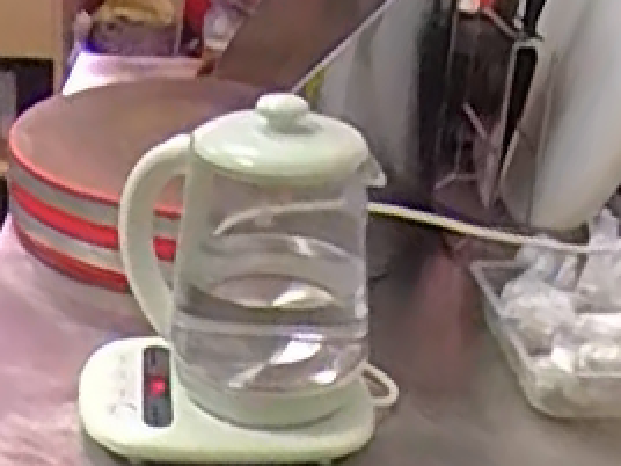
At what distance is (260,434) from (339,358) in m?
0.099

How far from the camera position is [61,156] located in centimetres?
126.8

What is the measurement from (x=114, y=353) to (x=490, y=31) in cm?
62.6

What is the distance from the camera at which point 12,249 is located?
1322 mm

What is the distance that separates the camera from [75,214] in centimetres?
119.7

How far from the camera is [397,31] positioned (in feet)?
4.072

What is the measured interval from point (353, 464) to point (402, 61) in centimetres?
46.8

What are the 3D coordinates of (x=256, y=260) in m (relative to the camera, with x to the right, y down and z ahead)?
(-0.044, 0.022, 1.035)

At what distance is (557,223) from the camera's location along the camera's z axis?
142.1cm

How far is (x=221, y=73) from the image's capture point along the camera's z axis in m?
1.663

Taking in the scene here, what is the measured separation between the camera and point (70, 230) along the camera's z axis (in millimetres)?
1209

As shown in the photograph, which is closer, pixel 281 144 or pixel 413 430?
pixel 281 144

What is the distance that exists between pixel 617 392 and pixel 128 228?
428mm

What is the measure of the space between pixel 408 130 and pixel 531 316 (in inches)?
10.60

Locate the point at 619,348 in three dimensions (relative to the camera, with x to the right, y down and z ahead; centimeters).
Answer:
(24.8, 9.3, 105.5)

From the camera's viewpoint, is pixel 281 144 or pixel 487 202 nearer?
pixel 281 144

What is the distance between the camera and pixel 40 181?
49.78 inches

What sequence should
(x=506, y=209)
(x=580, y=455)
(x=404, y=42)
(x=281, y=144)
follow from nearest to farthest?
(x=281, y=144), (x=580, y=455), (x=404, y=42), (x=506, y=209)

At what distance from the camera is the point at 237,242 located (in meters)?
1.049

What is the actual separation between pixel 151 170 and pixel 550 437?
391mm

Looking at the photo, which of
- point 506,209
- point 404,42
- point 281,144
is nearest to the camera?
point 281,144

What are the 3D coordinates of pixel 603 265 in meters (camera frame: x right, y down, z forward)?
(0.263, 0.029, 1.183)

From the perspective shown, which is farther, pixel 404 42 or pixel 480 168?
pixel 480 168
